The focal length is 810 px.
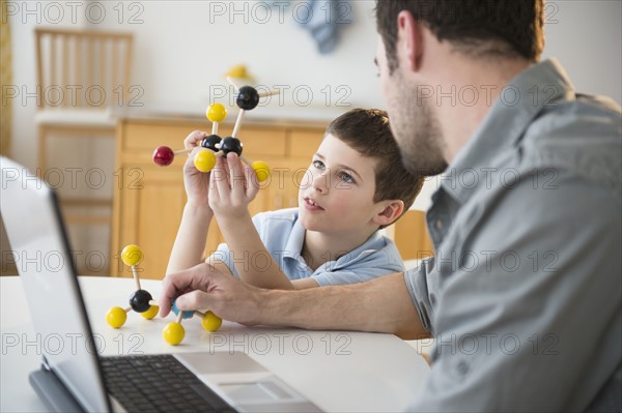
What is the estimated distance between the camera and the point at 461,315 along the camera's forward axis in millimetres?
712

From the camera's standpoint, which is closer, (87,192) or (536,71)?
(536,71)

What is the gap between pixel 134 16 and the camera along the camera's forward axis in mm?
4352

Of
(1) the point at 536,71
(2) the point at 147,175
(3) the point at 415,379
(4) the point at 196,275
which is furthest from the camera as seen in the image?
(2) the point at 147,175

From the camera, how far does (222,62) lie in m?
4.48

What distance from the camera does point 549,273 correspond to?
670mm

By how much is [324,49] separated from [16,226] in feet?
12.5

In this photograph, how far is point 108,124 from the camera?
3.99 metres

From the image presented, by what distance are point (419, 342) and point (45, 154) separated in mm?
2676

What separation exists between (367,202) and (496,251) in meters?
0.93

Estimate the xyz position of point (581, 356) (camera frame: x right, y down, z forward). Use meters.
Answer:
(0.23, 0.13, 0.70)

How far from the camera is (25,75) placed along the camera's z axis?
4.22 m

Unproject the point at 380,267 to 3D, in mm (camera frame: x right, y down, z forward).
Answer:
(130, 114, 1500)

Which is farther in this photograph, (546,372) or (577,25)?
(577,25)

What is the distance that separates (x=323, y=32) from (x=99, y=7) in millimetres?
1211

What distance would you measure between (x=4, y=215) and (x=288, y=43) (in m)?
3.76

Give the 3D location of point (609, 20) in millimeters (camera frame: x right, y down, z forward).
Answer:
(1745, -1093, 4730)

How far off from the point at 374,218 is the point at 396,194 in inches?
2.7

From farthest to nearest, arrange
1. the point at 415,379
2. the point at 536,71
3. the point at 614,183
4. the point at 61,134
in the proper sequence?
the point at 61,134
the point at 415,379
the point at 536,71
the point at 614,183

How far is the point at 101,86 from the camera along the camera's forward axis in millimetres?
4281

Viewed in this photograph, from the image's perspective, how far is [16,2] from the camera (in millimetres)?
4160

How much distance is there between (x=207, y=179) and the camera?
139cm

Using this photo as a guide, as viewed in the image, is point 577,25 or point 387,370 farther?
point 577,25
